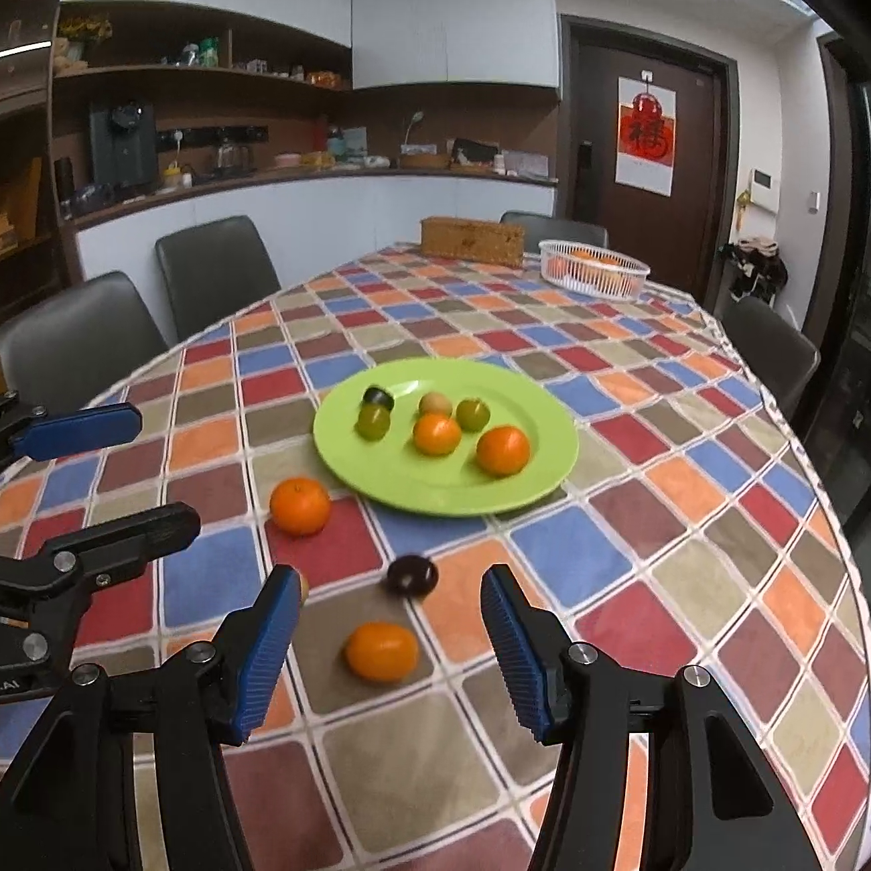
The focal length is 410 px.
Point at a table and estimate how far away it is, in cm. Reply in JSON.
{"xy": [685, 536], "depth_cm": 25.4}
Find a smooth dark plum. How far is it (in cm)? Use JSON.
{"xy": [413, 574], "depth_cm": 22.0}
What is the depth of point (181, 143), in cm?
109.2
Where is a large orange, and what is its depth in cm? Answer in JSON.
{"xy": [301, 505], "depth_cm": 25.3}
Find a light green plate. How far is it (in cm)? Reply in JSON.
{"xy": [545, 469], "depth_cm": 29.0}
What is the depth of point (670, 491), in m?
0.291
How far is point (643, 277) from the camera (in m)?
0.695
